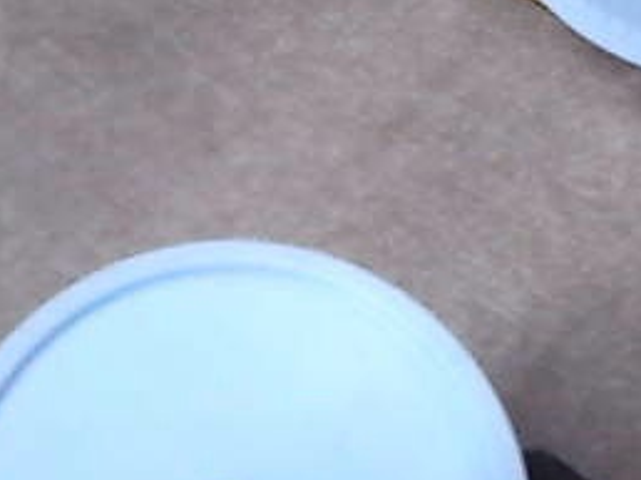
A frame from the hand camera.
Q1. The surface at (291,220) — depth in inches? Number only.
A1. 9

Q2. Need depth of the surface at (403,6) from the camera. (in inches) Number only.
A2. 10

Q3. Which object, the surface at (388,456) or the surface at (122,53), has more distance to the camera?
A3. surface at (122,53)

Q4. Give me the range from the camera to the surface at (95,244). (in inches) Number only.
A4. 9

Q5. What depth would a depth sensor at the camera report for the surface at (525,346) in inches? Number only.
A5. 9

Q6. Say the depth of the surface at (373,85). (in inches) Number only.
A6. 10

